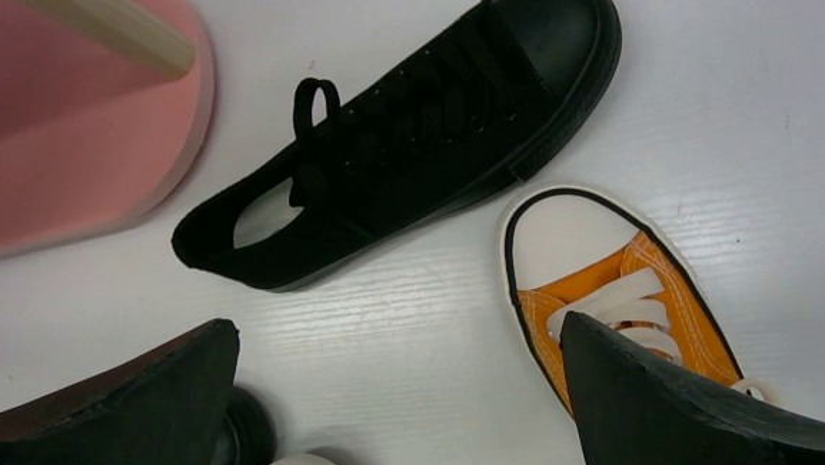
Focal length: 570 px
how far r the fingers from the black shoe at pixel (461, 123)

6.0 inches

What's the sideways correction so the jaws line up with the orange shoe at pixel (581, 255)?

3.2 inches right

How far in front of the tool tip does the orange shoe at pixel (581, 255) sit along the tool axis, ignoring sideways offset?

3.4 inches

